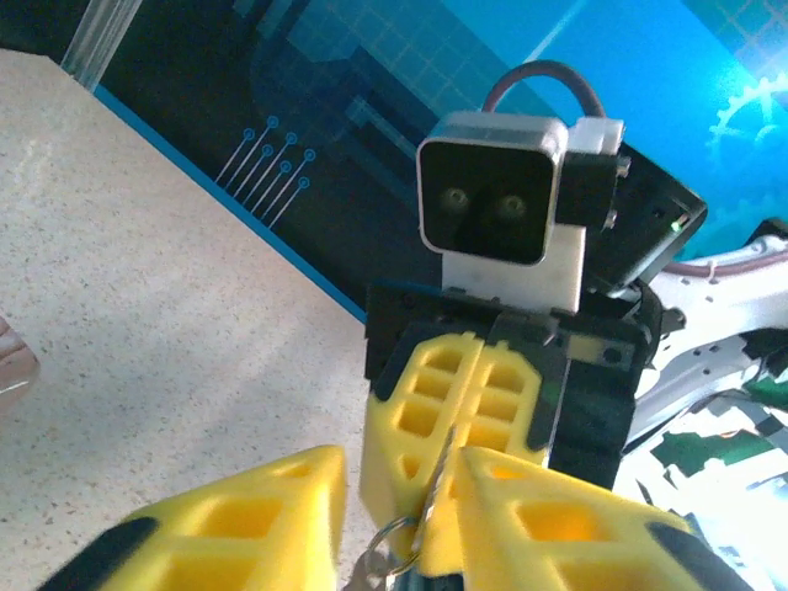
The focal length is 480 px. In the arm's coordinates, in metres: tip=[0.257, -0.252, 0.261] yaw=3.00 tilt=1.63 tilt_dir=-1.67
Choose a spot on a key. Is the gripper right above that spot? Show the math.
Key: at (431, 504)
Going straight down, the gripper lands: below the image
Error right in the image ≈ 0.017 m
Error up in the image ≈ 0.009 m
Image right, in the arm's axes = (cos(yaw), sin(yaw)) = (cos(3.00), sin(3.00)) = (-0.990, 0.141)
Image up, in the arm's axes = (-sin(yaw), cos(yaw)) = (-0.141, -0.990)
Move = error right · image right + error up · image up = 0.017 · (-0.990, 0.141) + 0.009 · (-0.141, -0.990) = (-0.018, -0.007) m
Goal = tip + move = (0.257, -0.252) + (-0.018, -0.007) = (0.239, -0.259) m
Distance to move = √((-0.018)² + (-0.007)²) = 0.019 m
Lined up (within 0.02 m)? 0.019 < 0.02, so yes
